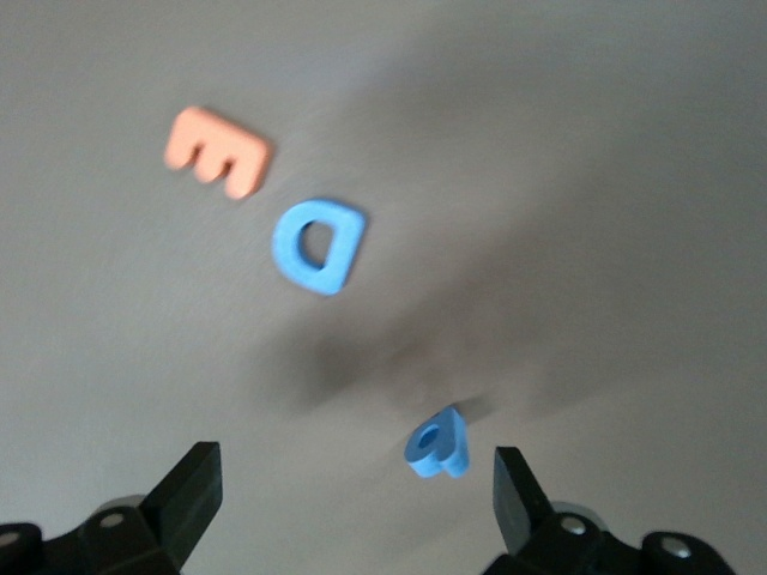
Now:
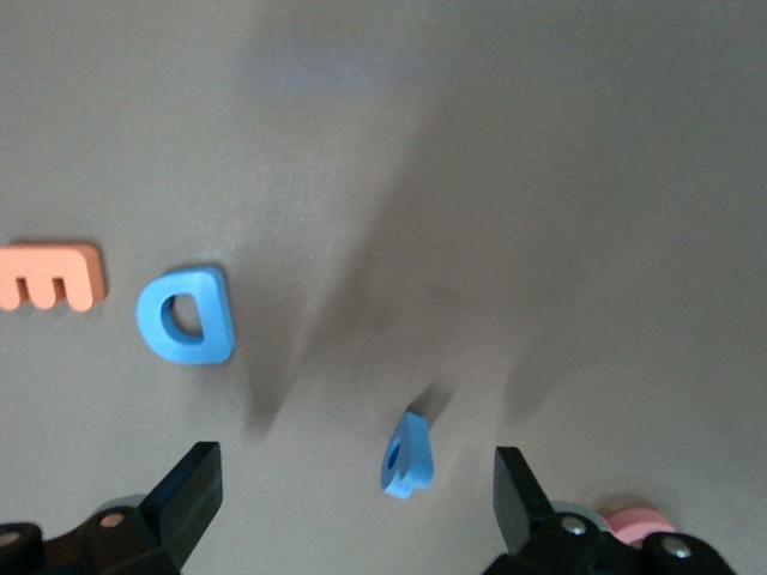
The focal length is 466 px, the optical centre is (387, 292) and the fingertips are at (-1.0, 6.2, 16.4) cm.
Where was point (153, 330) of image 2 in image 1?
[284, 241]
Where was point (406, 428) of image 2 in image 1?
[450, 419]
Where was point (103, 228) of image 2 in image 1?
[285, 133]
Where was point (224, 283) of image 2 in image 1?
[363, 232]
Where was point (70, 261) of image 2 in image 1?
[248, 150]
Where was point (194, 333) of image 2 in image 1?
[316, 261]
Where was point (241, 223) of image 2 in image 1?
[397, 187]
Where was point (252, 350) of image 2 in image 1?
[351, 300]
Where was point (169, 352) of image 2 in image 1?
[286, 267]
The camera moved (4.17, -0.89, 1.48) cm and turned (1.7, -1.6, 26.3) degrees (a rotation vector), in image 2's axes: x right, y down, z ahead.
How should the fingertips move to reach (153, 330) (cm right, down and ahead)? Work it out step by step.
In image 1: (284, 241)
Lens distortion: small
Corrected for the turn = (284, 241) rotated by (-1.7, 1.6, -26.3) degrees = (289, 302)
Disparity in x = 289 - 153 = 136 px
Pixels from centre = 289 - 387 = -98 px
Depth = (focal length · move right - pixels from centre · move ahead) / disparity = (466 · 4.17 - (-98) · 1.48) / 136 = (1943.22 - (-145.04)) / 136 = 2088.26 / 136 = 15.4 cm
Right of the camera = (x - centre x) · depth / focal length = (153 - 387) · 15.4 / 466 = -7.7 cm
Down from the camera = (y - centre y) · depth / focal length = (330 - 292) · 15.4 / 466 = 1.3 cm
From the fingertips = (right, down, depth) - fingertips = (-7.7, 1.3, 15.4) - (-1.0, 6.2, 16.4) = (-6.7, -4.9, -1.0) cm
Between the fingers? no
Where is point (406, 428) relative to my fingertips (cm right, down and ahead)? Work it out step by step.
In image 1: (450, 419)
Lens distortion: small
Corrected for the turn = (450, 419) rotated by (-1.7, 1.6, -26.3) degrees = (517, 390)
Disparity in x = 517 - 406 = 111 px
Pixels from centre = 517 - 387 = 130 px
Depth = (focal length · move right - pixels from centre · move ahead) / disparity = (466 · 4.17 - 130 · 1.48) / 111 = (1943.22 - 192.4) / 111 = 1750.82 / 111 = 15.8 cm
Right of the camera = (x - centre x) · depth / focal length = (406 - 387) · 15.8 / 466 = 0.6 cm
Down from the camera = (y - centre y) · depth / focal length = (428 - 292) · 15.8 / 466 = 4.6 cm
From the fingertips = (right, down, depth) - fingertips = (0.6, 4.6, 15.8) - (-1.0, 6.2, 16.4) = (1.6, -1.6, -0.6) cm
Between the fingers? maybe
